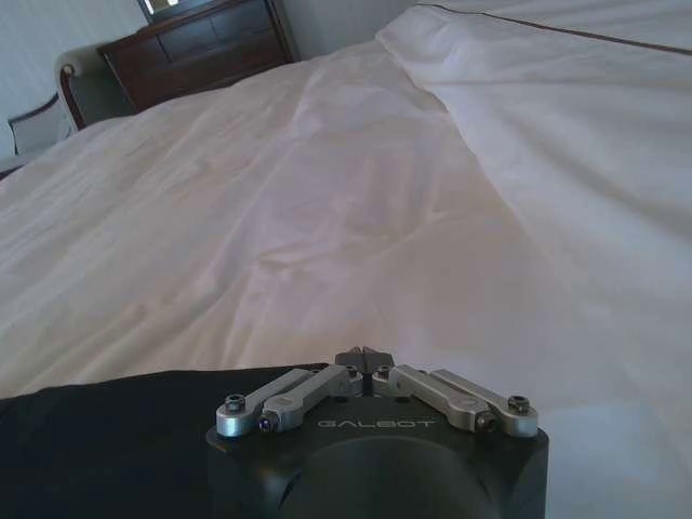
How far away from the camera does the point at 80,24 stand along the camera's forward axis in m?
2.903

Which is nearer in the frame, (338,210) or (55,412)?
(55,412)

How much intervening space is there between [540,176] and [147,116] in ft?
3.942

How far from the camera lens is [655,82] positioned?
11.04 inches

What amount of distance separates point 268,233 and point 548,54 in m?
0.325

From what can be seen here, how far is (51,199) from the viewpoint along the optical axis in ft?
2.533

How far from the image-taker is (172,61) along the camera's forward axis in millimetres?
2631

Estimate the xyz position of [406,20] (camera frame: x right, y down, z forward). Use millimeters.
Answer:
(164, -616, 1068)

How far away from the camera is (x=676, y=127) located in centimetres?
23.8

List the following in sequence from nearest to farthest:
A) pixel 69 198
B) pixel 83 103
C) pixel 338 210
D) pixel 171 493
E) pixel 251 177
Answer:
pixel 171 493 < pixel 338 210 < pixel 251 177 < pixel 69 198 < pixel 83 103

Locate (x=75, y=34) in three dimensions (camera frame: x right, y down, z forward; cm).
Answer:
(-185.8, -159.6, 293.1)

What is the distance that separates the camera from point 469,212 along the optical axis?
36.3 cm

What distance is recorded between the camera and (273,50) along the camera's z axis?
2601 millimetres

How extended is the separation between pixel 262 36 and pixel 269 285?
2637mm

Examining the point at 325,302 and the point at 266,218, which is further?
the point at 266,218

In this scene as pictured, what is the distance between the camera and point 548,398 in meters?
0.204

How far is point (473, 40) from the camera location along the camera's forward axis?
1.788 ft

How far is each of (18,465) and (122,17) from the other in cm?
345.1

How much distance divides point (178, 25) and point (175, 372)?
2.843 m

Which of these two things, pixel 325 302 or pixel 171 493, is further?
pixel 325 302

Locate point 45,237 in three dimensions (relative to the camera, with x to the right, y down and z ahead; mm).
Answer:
(-426, -36, 606)

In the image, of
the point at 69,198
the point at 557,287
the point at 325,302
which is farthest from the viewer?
the point at 69,198

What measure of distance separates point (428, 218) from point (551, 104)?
0.131 metres
